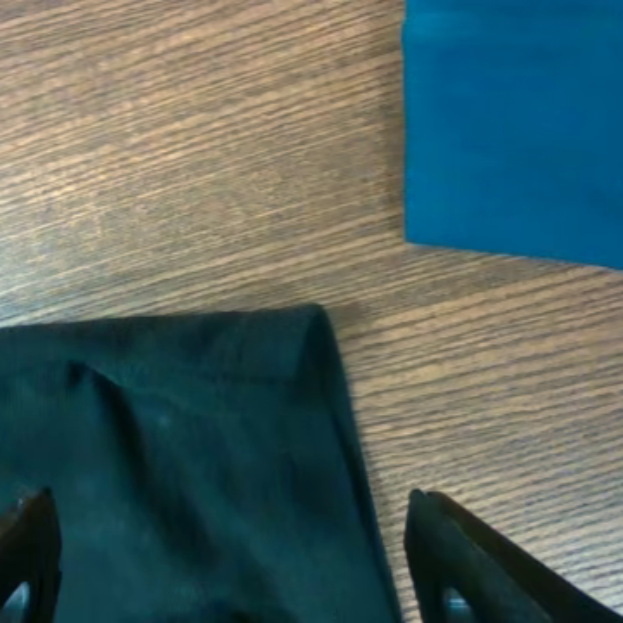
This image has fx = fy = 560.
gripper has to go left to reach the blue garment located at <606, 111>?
nope
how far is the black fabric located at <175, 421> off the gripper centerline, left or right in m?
Should be 0.019 m left.
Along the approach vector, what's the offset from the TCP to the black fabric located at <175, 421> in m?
0.054 m more.
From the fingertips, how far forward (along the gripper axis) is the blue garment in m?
Approximately 0.078 m.
